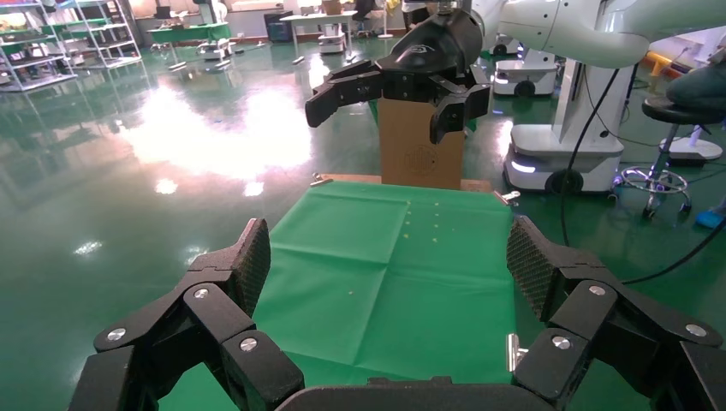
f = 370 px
what depth is the surface at column 312, row 272 at
In inches, please. Around 35 in.
the depth at the surface at column 505, row 219 in inches? Somewhere near 42 in.
how far between the surface at column 312, row 272 and the surface at column 505, row 219
In inches, please. It comes to 22 in.
